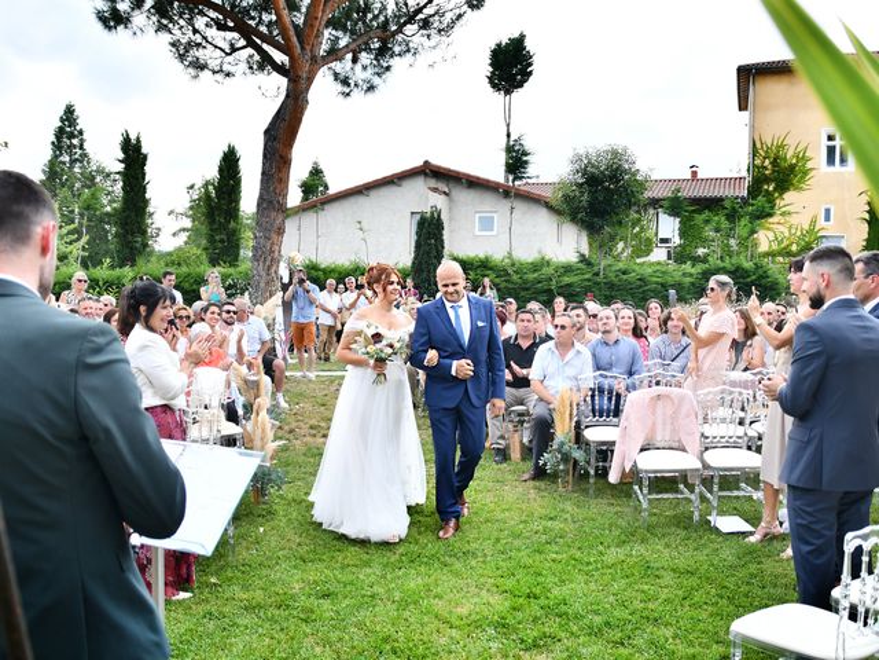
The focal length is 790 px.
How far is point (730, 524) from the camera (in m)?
6.611
